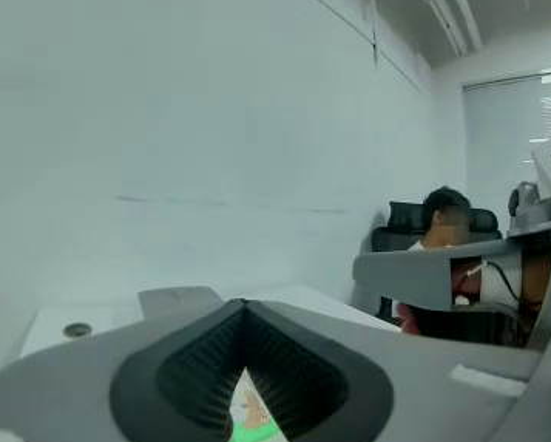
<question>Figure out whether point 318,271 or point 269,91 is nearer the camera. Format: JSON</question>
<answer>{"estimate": "point 269,91"}</answer>
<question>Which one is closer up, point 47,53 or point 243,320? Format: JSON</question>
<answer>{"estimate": "point 243,320"}</answer>
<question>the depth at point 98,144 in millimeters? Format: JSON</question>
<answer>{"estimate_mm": 492}</answer>
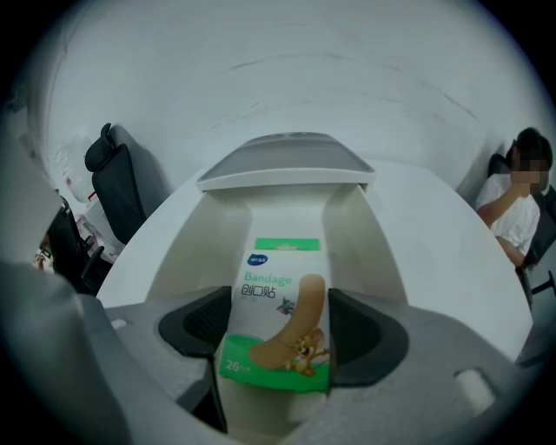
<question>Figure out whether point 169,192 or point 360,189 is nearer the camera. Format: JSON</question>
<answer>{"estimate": "point 360,189"}</answer>
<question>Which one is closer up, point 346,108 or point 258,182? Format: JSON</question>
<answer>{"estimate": "point 258,182"}</answer>
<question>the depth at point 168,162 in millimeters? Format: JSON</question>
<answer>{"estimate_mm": 454}</answer>
